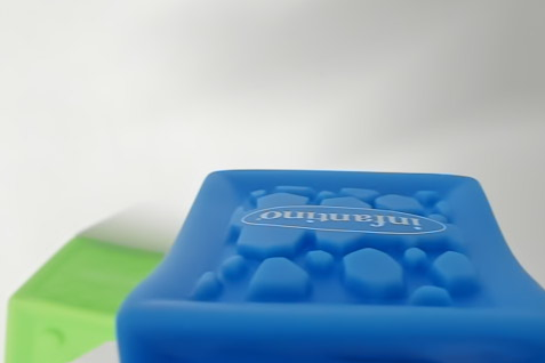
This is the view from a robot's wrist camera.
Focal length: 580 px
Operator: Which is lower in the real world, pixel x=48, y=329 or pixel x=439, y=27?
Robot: pixel x=439, y=27
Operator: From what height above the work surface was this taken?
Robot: 23.7 centimeters
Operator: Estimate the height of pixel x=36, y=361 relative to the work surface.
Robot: 4.9 centimeters
